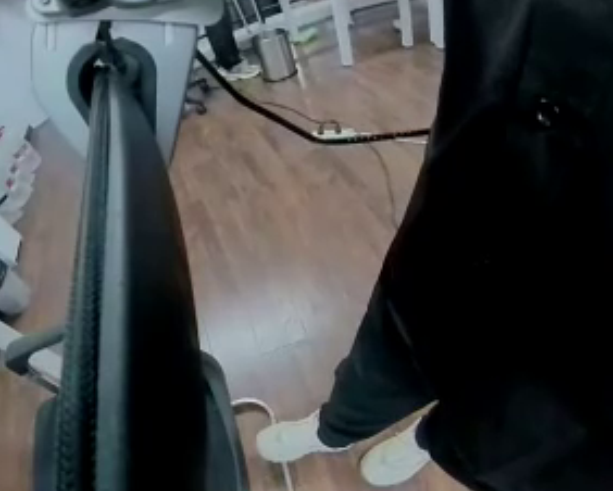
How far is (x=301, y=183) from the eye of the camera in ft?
5.212

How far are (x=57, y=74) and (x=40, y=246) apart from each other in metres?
2.167

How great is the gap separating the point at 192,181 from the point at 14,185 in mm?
1700

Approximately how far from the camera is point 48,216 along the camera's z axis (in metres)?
1.878

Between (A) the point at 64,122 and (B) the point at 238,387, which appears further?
(B) the point at 238,387

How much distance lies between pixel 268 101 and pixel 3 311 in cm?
208.4

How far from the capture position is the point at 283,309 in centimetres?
117.4

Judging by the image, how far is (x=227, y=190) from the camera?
1644 mm

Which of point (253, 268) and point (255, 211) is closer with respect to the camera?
point (253, 268)

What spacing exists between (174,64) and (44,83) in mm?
75

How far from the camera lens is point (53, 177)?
2245mm

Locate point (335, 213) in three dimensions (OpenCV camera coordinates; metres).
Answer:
(0.118, -0.126, 1.441)

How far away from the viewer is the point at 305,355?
1056mm

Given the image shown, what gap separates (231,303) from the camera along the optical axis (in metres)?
1.210

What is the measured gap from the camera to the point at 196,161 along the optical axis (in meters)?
1.860

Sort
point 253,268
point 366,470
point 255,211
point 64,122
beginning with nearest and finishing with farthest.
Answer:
point 64,122 < point 366,470 < point 253,268 < point 255,211

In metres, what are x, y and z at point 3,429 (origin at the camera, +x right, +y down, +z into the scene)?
(-1.311, 0.784, 0.858)

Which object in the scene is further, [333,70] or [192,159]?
[333,70]

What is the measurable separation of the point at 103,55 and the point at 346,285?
43.86 inches

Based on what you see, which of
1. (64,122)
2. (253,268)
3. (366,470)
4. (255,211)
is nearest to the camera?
(64,122)

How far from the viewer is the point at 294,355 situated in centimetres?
105.8

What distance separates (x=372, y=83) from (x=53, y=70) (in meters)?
2.211

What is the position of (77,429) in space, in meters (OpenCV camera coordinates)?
(-0.040, 0.033, 0.043)
